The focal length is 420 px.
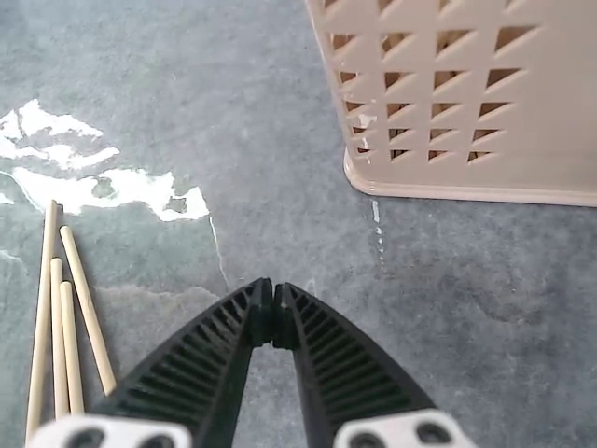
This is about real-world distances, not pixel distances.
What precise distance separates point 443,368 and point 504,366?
0.023 metres

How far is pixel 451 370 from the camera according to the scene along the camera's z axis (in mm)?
172

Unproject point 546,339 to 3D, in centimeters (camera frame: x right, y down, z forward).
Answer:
(9.5, 4.6, 16.9)

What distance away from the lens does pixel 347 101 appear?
15.0cm

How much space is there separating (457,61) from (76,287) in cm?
21.4

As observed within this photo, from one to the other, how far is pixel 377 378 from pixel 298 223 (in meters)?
0.131

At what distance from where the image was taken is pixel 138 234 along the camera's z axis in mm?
234

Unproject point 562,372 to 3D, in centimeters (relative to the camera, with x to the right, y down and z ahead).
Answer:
(9.8, 5.7, 16.3)

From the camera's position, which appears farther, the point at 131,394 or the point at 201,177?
the point at 201,177

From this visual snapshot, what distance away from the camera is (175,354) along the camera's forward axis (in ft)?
0.314

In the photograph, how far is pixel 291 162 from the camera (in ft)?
0.749

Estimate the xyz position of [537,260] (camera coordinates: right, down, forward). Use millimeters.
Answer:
(98, 15, 180)

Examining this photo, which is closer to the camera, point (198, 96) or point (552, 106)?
point (552, 106)

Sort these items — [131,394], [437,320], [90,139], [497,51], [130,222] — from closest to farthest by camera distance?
[131,394]
[497,51]
[437,320]
[130,222]
[90,139]

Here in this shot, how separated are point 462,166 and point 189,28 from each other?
21.4 centimetres

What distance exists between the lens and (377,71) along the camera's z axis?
0.132m

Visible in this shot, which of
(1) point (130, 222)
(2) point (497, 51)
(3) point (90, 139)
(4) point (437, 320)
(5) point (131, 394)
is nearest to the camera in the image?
(5) point (131, 394)

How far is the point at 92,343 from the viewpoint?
0.213m

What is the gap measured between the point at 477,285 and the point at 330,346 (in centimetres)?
10.7

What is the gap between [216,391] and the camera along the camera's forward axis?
85 millimetres

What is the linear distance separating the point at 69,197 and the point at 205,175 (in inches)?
3.49

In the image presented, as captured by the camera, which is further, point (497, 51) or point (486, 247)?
point (486, 247)

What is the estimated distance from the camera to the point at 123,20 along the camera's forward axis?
308 millimetres
